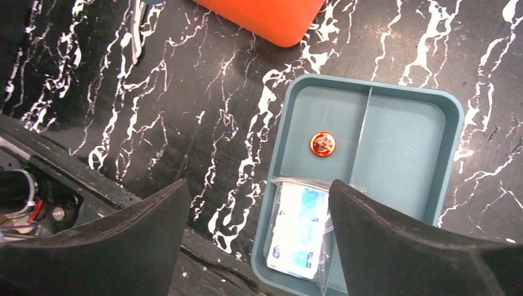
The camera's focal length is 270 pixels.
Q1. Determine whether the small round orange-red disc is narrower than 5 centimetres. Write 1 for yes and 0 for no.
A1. 1

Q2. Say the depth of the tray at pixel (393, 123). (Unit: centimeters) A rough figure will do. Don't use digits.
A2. twenty-six centimetres

